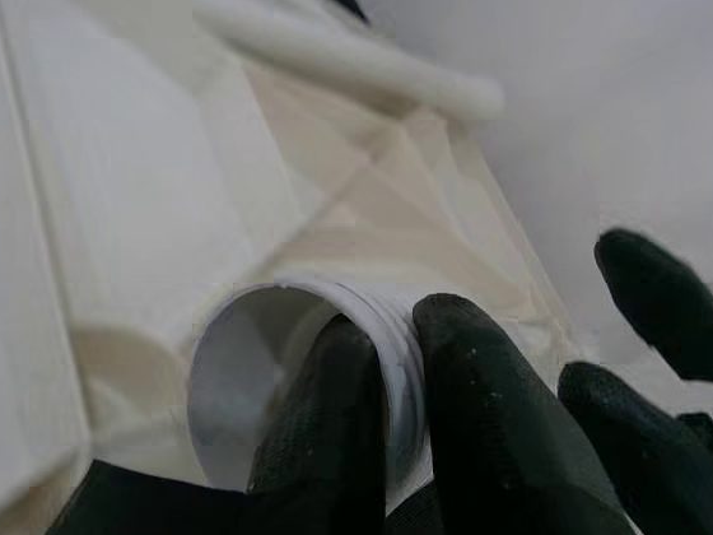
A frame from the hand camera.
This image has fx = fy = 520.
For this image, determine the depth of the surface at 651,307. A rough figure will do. 196 mm.
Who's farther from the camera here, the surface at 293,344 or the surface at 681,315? The surface at 681,315.
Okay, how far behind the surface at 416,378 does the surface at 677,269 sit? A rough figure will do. 111 mm.
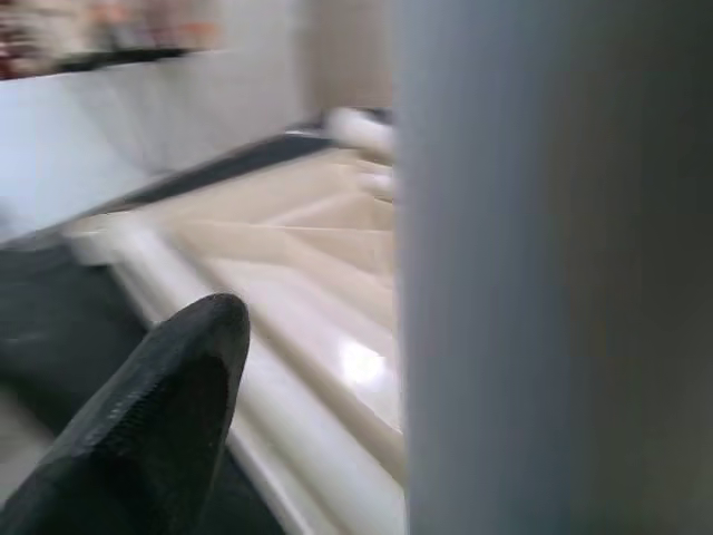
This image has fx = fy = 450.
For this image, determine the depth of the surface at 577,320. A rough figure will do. 46 mm.
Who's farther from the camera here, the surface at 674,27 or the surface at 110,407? The surface at 110,407.
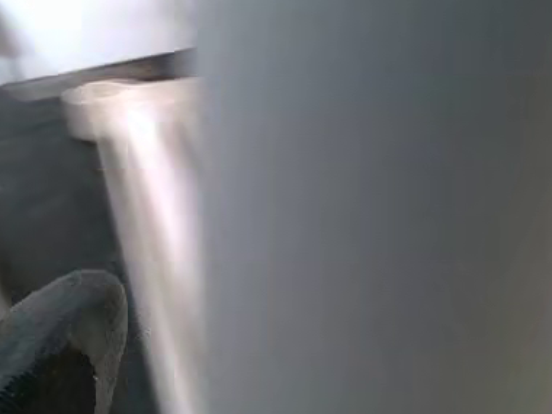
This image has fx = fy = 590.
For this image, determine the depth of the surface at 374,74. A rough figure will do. 52 mm.
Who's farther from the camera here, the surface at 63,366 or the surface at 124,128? The surface at 124,128.
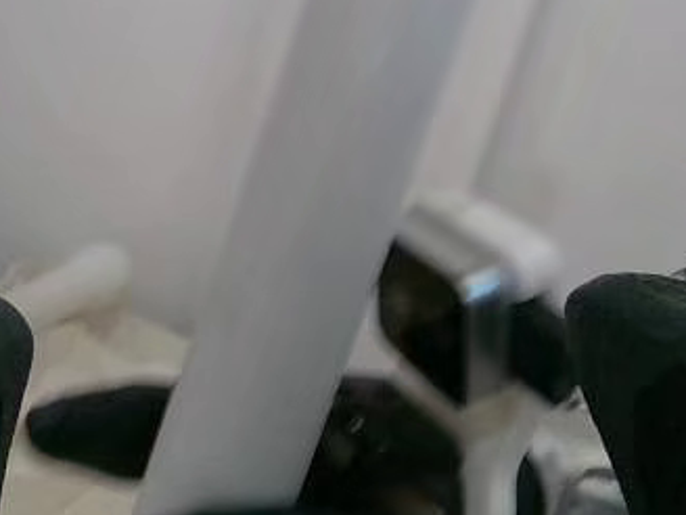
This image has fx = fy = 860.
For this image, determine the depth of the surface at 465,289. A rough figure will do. 211 mm.
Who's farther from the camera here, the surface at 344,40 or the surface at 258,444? The surface at 258,444.
